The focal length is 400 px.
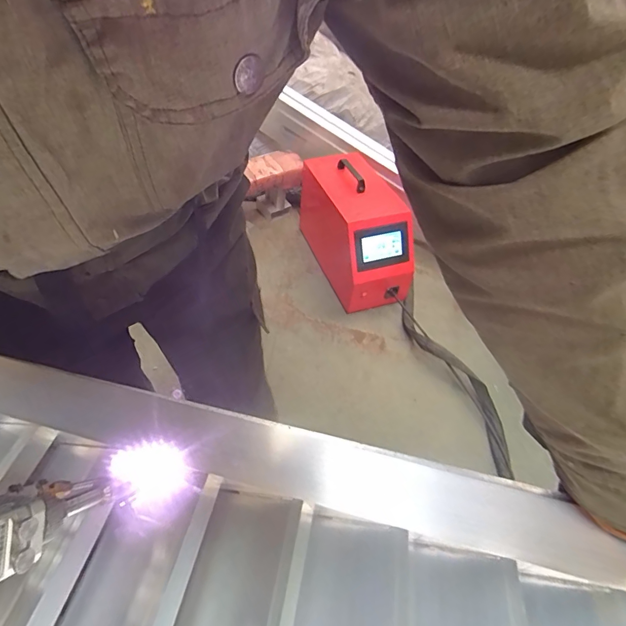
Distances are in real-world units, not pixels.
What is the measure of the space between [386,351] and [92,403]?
1168 mm

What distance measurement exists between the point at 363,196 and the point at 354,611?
1.306 m

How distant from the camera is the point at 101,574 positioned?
0.306 meters

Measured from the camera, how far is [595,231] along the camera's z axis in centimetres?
19.6

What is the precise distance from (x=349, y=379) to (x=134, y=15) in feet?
4.089

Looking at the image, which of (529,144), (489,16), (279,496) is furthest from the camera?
(279,496)

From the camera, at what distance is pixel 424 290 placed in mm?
1585

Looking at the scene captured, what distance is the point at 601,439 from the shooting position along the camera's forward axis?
262mm

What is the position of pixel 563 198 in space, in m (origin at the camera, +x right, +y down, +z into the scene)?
(0.115, -0.054, 0.190)

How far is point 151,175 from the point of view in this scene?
0.239 meters

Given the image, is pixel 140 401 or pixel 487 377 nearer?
pixel 140 401

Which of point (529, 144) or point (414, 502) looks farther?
point (414, 502)

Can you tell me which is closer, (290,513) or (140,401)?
(290,513)

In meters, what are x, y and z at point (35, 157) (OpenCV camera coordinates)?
(-0.139, -0.078, 0.183)

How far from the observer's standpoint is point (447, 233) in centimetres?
24.0

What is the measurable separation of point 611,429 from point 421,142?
210 mm

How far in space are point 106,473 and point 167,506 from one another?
0.192ft

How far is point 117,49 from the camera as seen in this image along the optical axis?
0.151 meters

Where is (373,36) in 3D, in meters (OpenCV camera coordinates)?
(0.027, -0.128, 0.174)

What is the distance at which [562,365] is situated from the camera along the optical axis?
9.80 inches

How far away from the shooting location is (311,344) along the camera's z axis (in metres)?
1.438

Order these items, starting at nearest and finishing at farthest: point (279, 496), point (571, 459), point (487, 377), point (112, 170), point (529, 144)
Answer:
point (529, 144) → point (112, 170) → point (571, 459) → point (279, 496) → point (487, 377)

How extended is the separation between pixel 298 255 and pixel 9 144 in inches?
61.86
